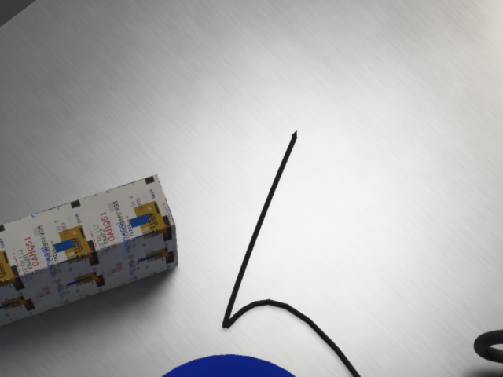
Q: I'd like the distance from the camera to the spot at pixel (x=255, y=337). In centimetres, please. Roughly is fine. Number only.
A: 90
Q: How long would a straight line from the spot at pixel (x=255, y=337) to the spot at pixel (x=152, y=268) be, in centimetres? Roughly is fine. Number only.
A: 9
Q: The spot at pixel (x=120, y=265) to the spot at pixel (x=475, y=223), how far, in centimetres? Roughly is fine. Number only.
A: 28
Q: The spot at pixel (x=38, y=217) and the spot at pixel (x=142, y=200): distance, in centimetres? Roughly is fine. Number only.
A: 7
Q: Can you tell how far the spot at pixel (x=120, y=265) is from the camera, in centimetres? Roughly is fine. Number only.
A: 86
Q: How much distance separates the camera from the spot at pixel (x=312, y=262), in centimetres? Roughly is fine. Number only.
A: 92
